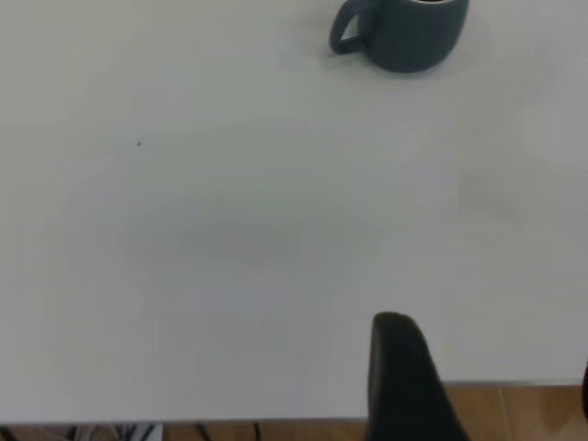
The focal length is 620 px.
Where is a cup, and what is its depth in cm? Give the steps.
Location: (411, 22)
Edges: (335, 17), (466, 17)
Size in pixels = 466 − 335 = 131 px
Actual size ≈ 11.4 cm
Distance from the camera = focal length × actual size / size in pixels = 620 × 11.4 / 131 = 54.0 cm
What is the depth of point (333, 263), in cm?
50.8
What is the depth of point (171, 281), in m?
0.50
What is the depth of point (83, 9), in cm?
61.5
